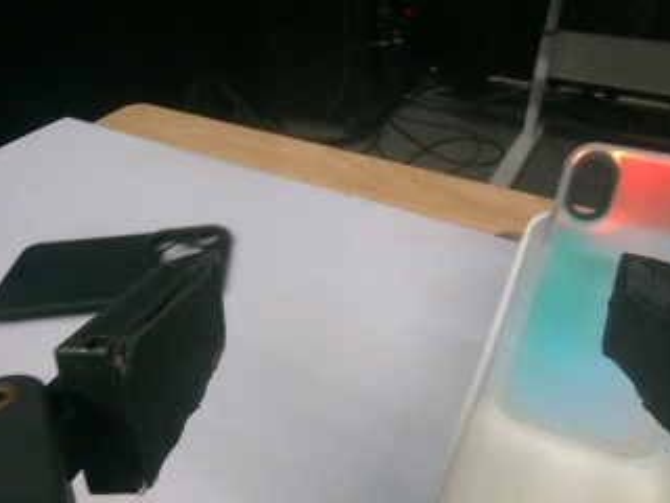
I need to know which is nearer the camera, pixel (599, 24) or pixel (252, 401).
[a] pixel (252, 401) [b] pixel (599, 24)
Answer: [a] pixel (252, 401)
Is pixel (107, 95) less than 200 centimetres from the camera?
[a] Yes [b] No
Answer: [a] Yes
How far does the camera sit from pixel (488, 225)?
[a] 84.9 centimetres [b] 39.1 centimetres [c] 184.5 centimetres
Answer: [b] 39.1 centimetres
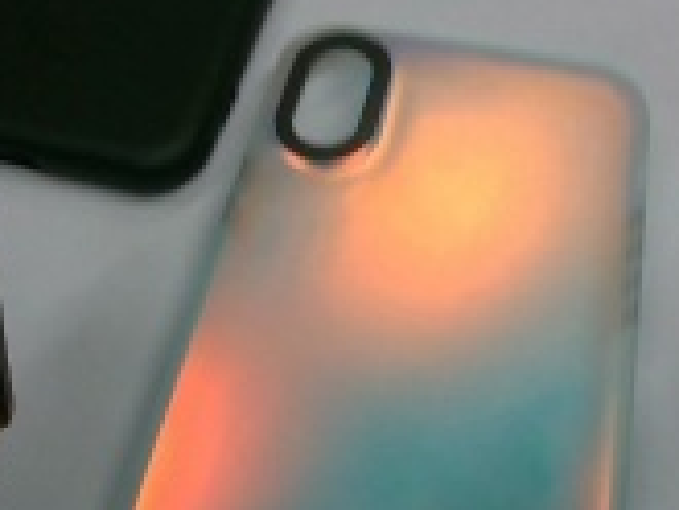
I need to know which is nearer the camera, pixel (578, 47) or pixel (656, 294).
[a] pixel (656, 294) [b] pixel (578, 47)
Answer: [a] pixel (656, 294)
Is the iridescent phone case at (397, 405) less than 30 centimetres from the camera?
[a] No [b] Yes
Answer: [b] Yes
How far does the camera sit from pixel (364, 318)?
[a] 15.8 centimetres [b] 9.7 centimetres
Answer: [a] 15.8 centimetres
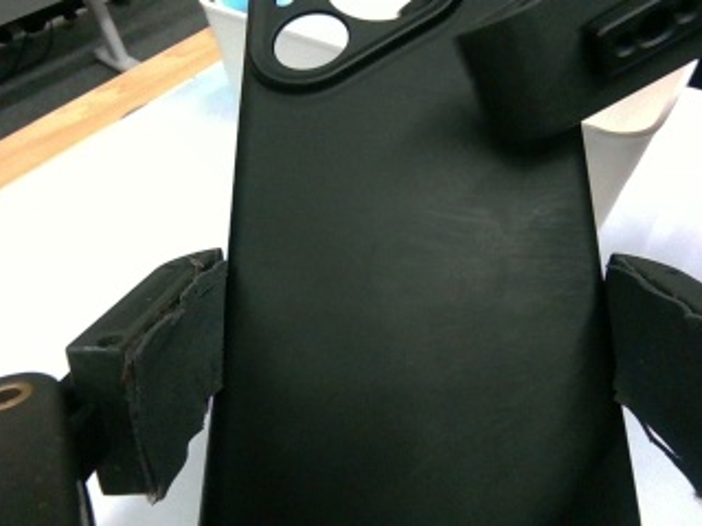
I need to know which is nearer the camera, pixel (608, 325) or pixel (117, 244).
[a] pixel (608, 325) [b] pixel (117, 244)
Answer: [a] pixel (608, 325)
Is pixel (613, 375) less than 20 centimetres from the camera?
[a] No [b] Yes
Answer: [b] Yes
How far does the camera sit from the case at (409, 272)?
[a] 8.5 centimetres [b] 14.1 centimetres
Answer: [a] 8.5 centimetres
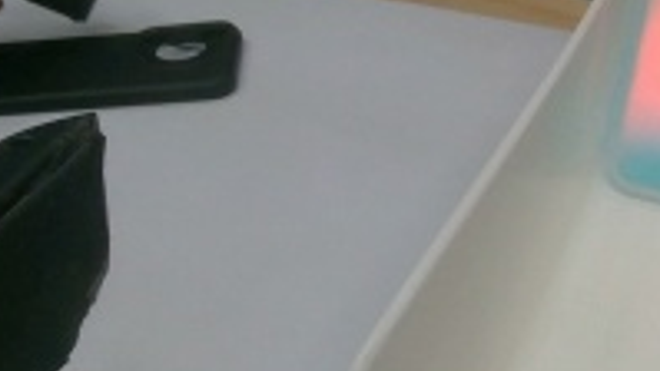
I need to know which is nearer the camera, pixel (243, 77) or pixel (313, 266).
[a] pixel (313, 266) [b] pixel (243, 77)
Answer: [a] pixel (313, 266)
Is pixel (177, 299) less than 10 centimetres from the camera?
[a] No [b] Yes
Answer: [a] No
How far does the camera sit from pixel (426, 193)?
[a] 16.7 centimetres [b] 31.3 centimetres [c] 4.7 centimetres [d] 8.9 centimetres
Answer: [b] 31.3 centimetres
